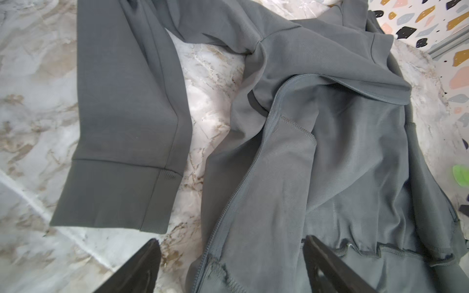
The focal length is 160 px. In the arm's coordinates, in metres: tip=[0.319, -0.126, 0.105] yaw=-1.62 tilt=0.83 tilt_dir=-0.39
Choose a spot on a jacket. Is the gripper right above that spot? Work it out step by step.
Jacket: pixel (330, 177)
Where the gripper would land: (202, 231)
Offset right in the image: about 0.162 m
Offset up in the image: about 0.056 m
Image right, in the arm's axes = (cos(yaw), sin(yaw)) = (cos(-1.62), sin(-1.62)) = (-0.049, -0.999)
Image up, in the arm's axes = (-sin(yaw), cos(yaw)) = (0.999, -0.049)
Move = offset right * image right + offset up * image up = 0.162 * (-0.049, -0.999) + 0.056 * (0.999, -0.049) = (0.048, -0.165) m
Target = tip + move = (0.319, -0.126) + (0.048, -0.165) = (0.367, -0.291) m
Length of the move = sqrt(0.048^2 + (-0.165)^2) = 0.172 m
Lined up (within 0.02 m)? 0.172 >= 0.02, so no
